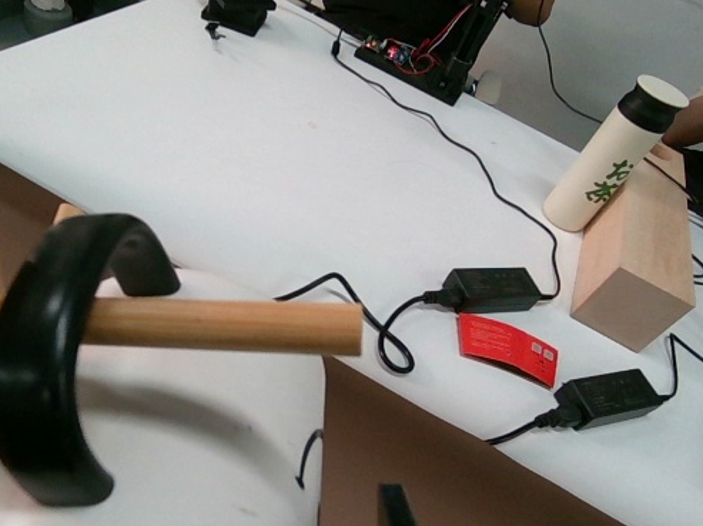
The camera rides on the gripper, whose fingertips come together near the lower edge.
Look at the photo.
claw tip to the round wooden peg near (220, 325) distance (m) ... 0.087
